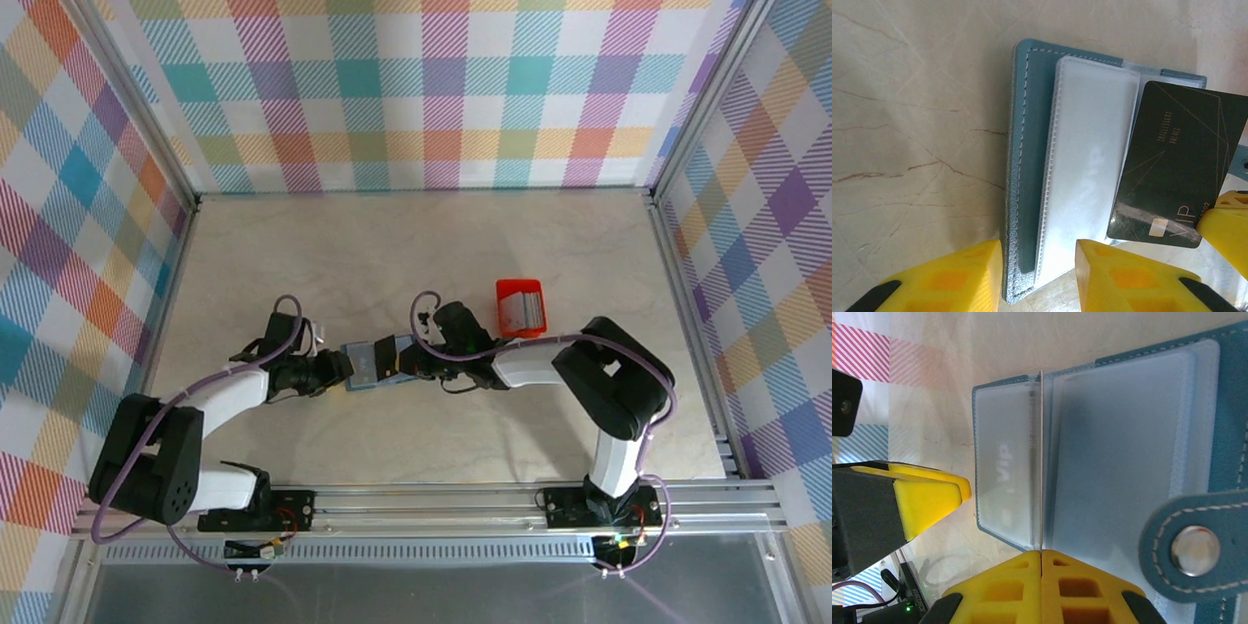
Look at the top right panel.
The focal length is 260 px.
Input: Depth of the dark credit card at pixel x=1176, y=162 from the viewer?
a: 0.080m
b: 0.129m
c: 0.208m
Output: b
Input: How far away does the point at x=908, y=50 sit from the point where this was shot?
a: 0.073m
b: 0.036m
c: 0.145m
d: 0.018m
Output: a
Input: does the table at pixel x=910, y=130 exceed 0.1m in distance from the camera
a: No
b: Yes
Output: a
Input: The card holder at pixel x=1026, y=162 is how far from the camera?
a: 0.094m
b: 0.063m
Output: a
Input: The point at x=1004, y=285 and the point at x=1236, y=184: which one is nearer to the camera?
a: the point at x=1004, y=285
b: the point at x=1236, y=184
Output: a
Input: Seen from the camera, which is farther off, the point at x=1045, y=250 or the point at x=1150, y=280?
a: the point at x=1045, y=250
b: the point at x=1150, y=280
Output: a
Input: How far away does the point at x=1226, y=235 sit from the point where this was shot?
a: 0.130m
b: 0.191m
Output: a
